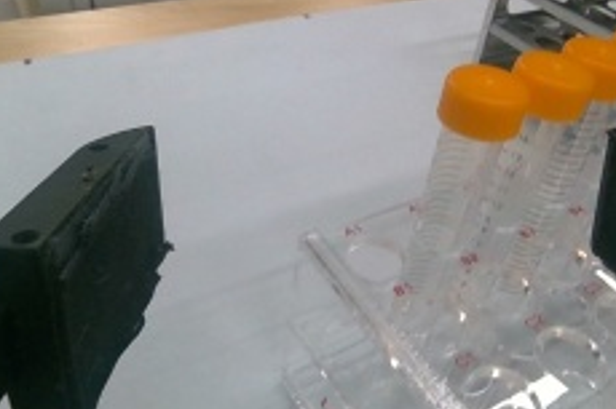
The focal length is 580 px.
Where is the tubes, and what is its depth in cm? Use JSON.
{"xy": [486, 100], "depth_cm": 13.7}
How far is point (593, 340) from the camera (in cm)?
15.3
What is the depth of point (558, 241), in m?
0.179
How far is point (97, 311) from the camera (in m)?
0.073
